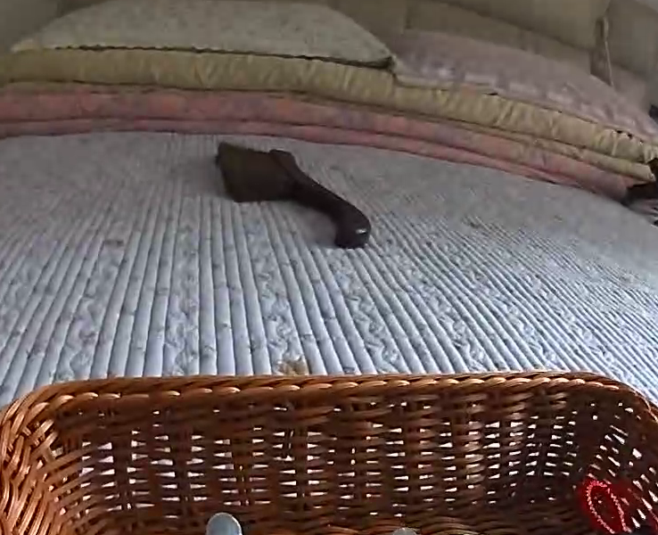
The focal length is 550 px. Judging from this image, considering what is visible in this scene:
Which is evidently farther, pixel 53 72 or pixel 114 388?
pixel 53 72

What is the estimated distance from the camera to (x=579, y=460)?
0.776ft

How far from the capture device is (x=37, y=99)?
33.01 inches

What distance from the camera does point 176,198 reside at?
58.8 centimetres

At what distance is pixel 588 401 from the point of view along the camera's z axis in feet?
0.775

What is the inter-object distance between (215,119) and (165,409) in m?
0.805

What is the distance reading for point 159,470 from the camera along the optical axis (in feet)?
0.635

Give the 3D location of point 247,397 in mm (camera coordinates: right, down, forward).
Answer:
(-31, 47, 199)

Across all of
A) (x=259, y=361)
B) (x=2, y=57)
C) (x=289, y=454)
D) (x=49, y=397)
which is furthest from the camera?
(x=2, y=57)

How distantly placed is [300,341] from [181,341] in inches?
3.02

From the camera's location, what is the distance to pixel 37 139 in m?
0.817

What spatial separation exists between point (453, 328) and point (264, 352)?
0.484 feet

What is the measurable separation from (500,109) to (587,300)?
64.6cm

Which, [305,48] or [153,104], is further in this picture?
[305,48]

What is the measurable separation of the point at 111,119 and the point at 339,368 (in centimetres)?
74.1

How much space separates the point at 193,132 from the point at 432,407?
80.5cm

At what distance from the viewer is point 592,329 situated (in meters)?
0.454

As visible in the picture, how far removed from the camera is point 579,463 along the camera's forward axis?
9.31 inches

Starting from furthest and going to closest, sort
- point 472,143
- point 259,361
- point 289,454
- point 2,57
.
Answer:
point 472,143, point 2,57, point 259,361, point 289,454

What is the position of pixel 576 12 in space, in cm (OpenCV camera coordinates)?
(73.9, -88.0, 153.4)

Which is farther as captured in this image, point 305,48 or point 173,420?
point 305,48

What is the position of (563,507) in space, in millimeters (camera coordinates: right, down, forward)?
(113, 113, 231)

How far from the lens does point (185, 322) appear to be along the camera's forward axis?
0.358 m
